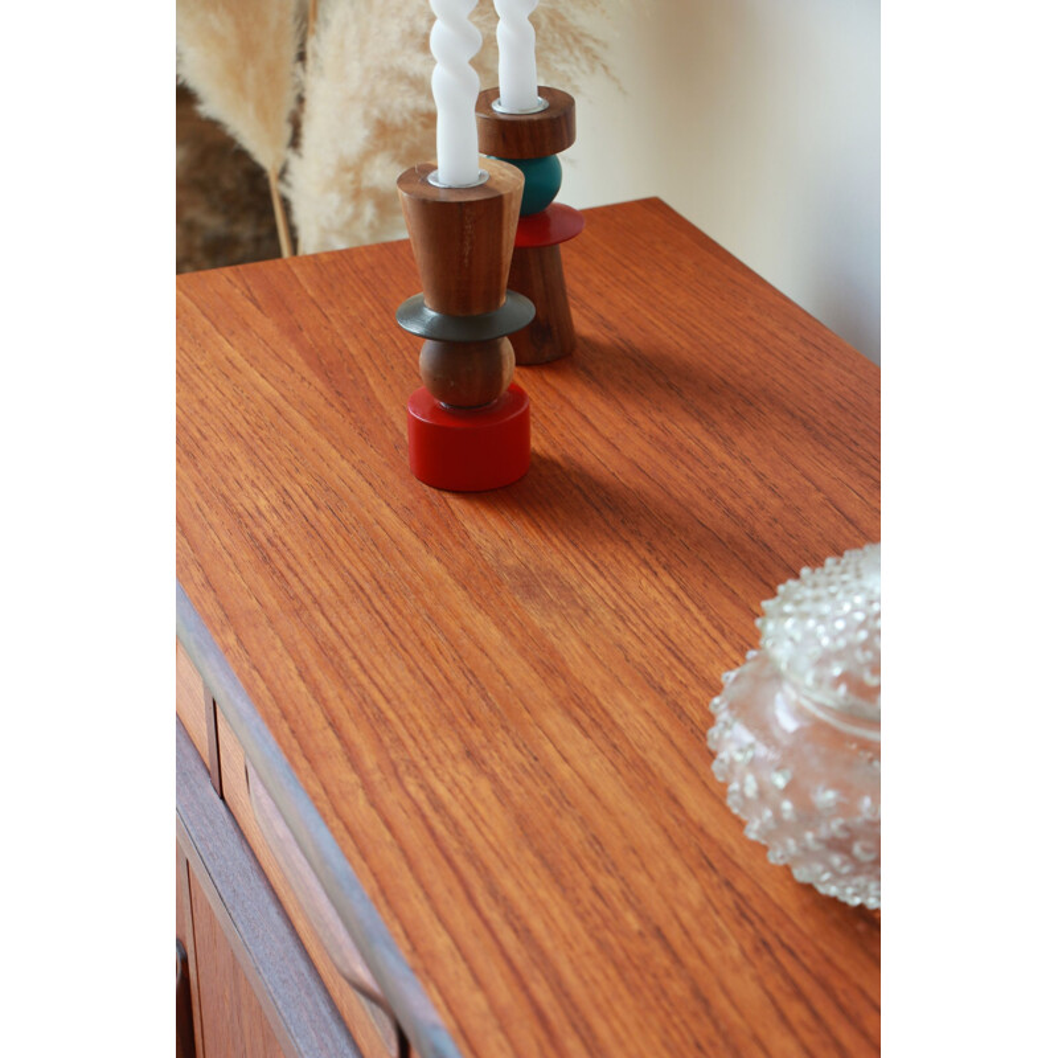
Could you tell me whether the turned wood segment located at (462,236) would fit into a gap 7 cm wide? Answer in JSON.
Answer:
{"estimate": true}
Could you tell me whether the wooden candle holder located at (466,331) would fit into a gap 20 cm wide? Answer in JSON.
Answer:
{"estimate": true}
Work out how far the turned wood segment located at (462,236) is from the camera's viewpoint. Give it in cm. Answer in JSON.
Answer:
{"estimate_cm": 94.3}
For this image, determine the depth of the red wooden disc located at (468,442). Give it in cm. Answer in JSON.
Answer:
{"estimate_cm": 99.7}
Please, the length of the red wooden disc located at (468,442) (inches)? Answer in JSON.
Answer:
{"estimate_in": 2.3}
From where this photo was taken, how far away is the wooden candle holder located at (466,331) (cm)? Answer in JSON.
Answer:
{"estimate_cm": 97.4}
